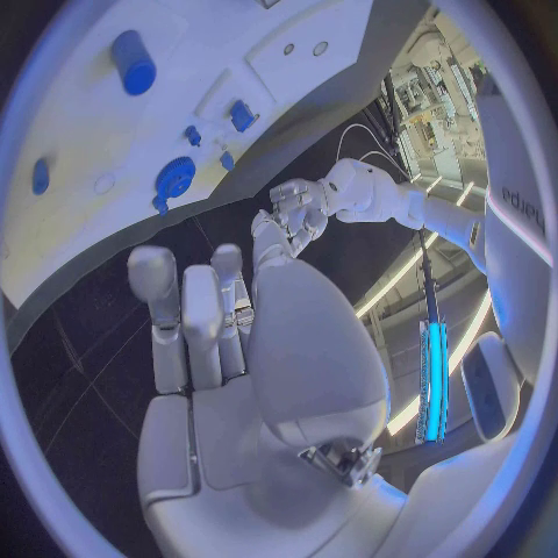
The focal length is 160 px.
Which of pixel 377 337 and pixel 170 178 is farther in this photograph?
pixel 377 337

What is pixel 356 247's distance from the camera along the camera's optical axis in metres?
1.136

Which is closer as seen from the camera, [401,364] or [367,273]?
[367,273]

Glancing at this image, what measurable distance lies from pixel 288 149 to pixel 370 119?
1.439ft

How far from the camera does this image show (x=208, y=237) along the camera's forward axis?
86.1cm

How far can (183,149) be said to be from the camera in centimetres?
14.7

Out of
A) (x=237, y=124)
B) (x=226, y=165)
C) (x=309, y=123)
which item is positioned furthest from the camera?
(x=309, y=123)

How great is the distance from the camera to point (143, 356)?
51.5 centimetres

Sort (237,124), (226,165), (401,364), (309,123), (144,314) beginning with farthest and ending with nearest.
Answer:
(401,364) → (144,314) → (309,123) → (226,165) → (237,124)

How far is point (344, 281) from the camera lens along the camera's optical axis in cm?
120.8

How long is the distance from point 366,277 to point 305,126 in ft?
3.926

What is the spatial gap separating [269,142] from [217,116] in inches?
8.11

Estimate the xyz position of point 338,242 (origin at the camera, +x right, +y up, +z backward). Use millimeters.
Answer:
(490, 219, -1107)

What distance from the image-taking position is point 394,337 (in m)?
2.318

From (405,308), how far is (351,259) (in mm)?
2511

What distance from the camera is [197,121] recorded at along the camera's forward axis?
0.411ft

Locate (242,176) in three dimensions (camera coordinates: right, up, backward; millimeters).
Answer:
(-87, 230, -397)

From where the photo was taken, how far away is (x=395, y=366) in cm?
207.1

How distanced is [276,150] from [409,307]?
3.489 m

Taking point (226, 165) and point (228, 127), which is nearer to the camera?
point (228, 127)

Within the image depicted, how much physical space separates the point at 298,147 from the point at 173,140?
0.468 meters

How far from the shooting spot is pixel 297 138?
1.285 ft

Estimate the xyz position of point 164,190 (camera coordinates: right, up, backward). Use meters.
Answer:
(-0.143, 0.093, -0.163)
